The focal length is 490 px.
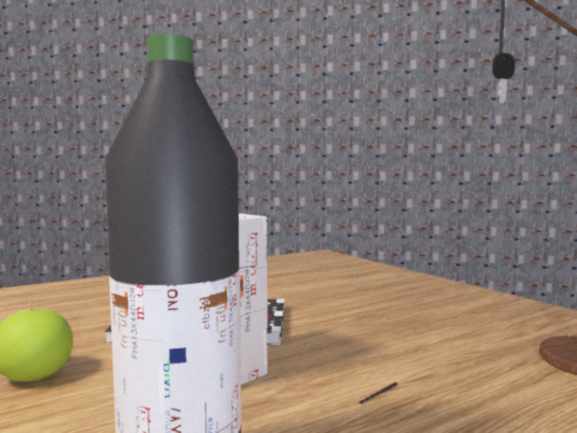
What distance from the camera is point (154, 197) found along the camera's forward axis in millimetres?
292

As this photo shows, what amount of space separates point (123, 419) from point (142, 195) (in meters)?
0.150

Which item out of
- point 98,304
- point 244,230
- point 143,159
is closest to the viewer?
point 143,159

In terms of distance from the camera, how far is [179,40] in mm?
313

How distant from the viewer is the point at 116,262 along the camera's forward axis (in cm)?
30.8

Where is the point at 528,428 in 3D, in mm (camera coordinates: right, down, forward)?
(209, 184, 424)

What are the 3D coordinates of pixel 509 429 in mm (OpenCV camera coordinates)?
(192, 185, 422)

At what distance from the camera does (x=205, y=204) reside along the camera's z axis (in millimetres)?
302

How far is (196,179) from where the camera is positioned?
0.976 ft

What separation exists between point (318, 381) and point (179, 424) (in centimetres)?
23.5

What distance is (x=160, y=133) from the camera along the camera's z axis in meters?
0.296

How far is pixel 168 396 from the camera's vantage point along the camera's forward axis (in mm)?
306

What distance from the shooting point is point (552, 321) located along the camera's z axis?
28.00 inches

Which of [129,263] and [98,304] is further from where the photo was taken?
[98,304]

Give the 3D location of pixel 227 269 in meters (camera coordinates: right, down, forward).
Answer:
(-0.040, 0.035, 0.320)

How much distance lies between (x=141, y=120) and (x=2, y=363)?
13.35 inches

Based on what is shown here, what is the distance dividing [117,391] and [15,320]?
9.60 inches

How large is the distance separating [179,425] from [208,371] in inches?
1.47

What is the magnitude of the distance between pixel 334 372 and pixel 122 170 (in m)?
0.349

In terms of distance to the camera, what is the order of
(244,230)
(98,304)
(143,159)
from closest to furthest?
1. (143,159)
2. (244,230)
3. (98,304)

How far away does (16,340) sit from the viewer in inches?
19.14
